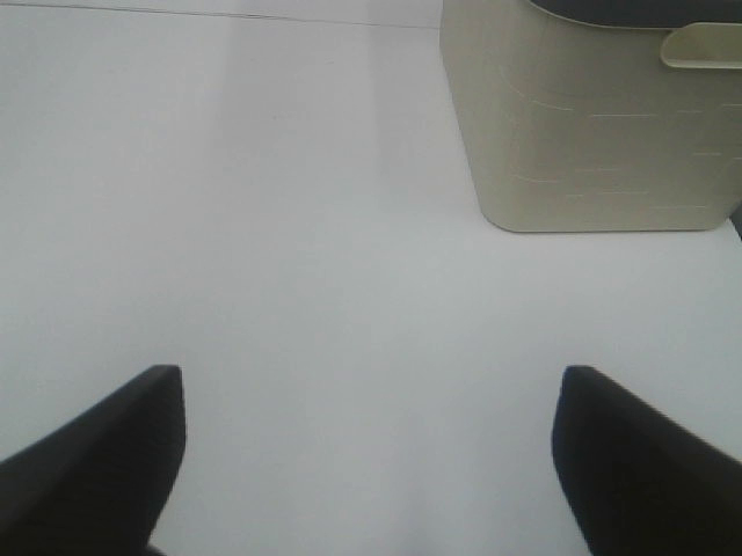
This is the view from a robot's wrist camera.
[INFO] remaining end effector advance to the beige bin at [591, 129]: 299 millimeters.
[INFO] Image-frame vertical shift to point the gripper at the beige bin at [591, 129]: Up.
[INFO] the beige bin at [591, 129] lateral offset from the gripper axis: 157 millimeters right.
